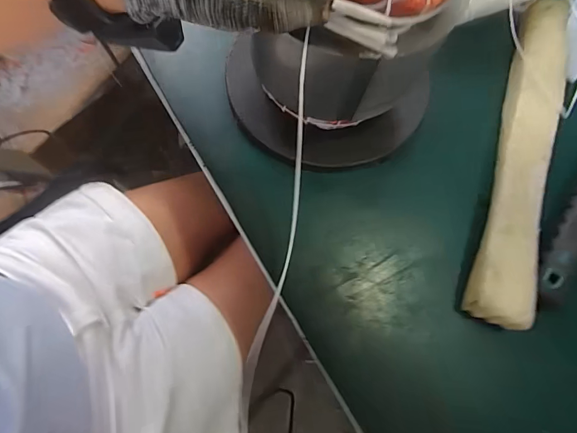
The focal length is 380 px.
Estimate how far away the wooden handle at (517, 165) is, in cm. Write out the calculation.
Opposite edges: (538, 2), (496, 326)
Physical span: about 29.7 cm
Apparent span = sqrt((538 - 496)^2 + (326 - 2)^2) = 327 px
Distance from the camera = focal length * physical span / apparent span = 380 * 29.7 / 327 = 34.5 cm
